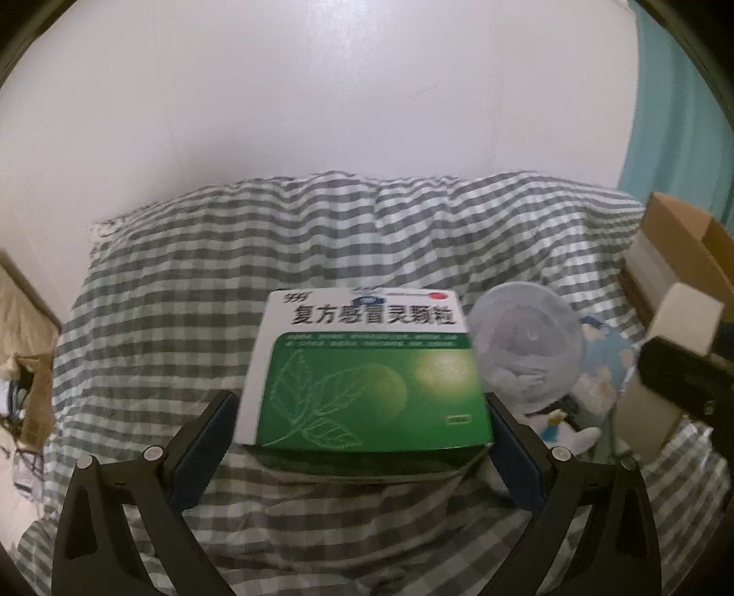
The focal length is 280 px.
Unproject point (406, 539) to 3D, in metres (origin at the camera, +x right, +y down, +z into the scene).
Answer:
(0.025, 0.110, 0.103)

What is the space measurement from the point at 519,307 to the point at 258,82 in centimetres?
31.1

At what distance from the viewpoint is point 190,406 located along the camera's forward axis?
0.162 meters

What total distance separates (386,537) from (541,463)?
0.294ft

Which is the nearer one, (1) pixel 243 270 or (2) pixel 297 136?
(1) pixel 243 270

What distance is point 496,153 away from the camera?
0.296 meters

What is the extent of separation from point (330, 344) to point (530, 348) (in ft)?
0.291

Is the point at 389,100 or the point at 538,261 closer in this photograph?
the point at 538,261

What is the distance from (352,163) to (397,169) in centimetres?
5.5

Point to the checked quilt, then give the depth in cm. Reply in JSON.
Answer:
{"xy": [220, 257], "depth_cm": 20.0}

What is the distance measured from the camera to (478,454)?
8.7cm

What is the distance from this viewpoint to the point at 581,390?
124mm

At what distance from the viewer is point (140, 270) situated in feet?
0.598

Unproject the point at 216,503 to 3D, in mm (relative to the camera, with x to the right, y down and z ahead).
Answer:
(-81, 111, 121)

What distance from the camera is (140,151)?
22.5 cm

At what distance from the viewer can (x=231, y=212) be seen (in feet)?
0.719

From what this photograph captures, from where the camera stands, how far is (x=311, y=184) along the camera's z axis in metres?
0.258

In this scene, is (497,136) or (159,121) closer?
(159,121)
